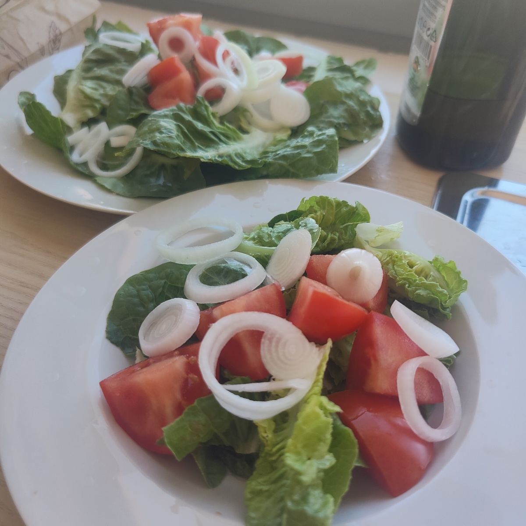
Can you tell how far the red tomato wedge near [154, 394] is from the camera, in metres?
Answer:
Maybe 0.257m.
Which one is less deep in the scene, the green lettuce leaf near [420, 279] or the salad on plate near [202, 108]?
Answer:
the green lettuce leaf
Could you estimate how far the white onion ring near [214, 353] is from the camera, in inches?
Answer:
Close to 10.1in.
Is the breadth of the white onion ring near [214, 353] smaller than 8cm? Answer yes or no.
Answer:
yes
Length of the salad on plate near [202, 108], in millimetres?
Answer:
Best guess, 243mm.
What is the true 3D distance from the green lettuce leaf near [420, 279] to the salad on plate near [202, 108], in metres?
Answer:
0.185m or so.
